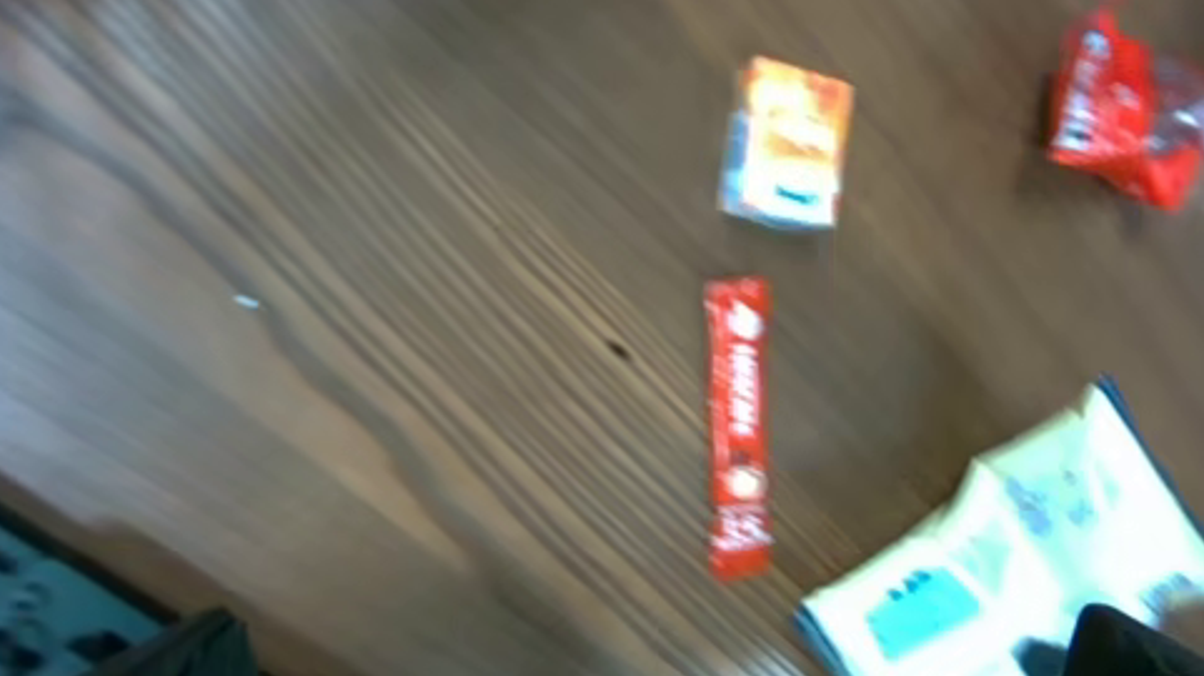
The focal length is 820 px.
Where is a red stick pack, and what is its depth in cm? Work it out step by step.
Location: (739, 296)
Endpoints: (738, 279), (738, 577)
Apparent span = 577 − 279 = 298 px
Physical span ≈ 15.8 cm
Distance = focal length × physical span / apparent span = 820 × 15.8 / 298 = 43.5 cm
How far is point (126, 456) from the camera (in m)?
0.331
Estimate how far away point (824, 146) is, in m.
0.401
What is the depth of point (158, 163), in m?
0.326
